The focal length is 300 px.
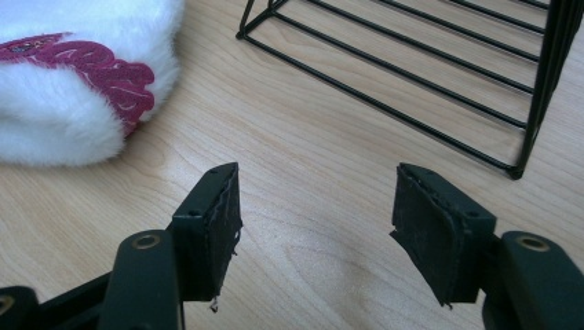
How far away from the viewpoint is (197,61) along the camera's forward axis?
19.9cm

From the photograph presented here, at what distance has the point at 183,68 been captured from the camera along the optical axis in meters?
0.197

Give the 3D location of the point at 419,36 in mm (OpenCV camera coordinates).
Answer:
(91, -91, 209)

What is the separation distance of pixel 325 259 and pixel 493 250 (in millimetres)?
81

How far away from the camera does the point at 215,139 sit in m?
0.170

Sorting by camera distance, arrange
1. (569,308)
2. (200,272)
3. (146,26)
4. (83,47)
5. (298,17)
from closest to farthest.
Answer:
(569,308) → (200,272) → (83,47) → (146,26) → (298,17)

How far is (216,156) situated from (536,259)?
0.140m

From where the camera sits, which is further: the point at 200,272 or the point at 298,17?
the point at 298,17

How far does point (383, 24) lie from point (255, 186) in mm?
154

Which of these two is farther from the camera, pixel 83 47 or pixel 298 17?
pixel 298 17

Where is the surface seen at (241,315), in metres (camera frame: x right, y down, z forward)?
(-0.021, 0.064, 0.128)

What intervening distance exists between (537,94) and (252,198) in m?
0.133

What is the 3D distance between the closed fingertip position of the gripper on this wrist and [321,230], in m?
0.041

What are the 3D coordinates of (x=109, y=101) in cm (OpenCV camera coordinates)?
(-8.3, -3.0, 13.6)

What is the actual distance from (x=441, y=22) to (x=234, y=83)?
6.08 inches

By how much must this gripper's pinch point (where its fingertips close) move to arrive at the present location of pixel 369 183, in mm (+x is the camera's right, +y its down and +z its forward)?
(32, 1, 44)

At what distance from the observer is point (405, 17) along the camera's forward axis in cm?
21.9

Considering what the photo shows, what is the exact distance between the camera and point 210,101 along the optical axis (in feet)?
0.600

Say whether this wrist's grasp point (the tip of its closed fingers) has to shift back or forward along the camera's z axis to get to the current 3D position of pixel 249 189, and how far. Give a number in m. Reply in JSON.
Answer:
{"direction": "forward", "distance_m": 0.043}

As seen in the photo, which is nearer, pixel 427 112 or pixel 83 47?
pixel 83 47

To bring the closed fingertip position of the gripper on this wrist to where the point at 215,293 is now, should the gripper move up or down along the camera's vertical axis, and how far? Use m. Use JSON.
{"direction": "down", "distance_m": 0.024}

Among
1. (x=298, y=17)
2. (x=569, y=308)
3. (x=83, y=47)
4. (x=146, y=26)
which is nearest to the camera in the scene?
(x=569, y=308)

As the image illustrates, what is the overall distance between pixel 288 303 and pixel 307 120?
3.89 inches

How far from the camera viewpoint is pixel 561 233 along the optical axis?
14.4cm

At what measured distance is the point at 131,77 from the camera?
0.479ft

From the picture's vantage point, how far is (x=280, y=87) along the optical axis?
0.188 m

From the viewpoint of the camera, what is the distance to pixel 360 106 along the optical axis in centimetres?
18.0
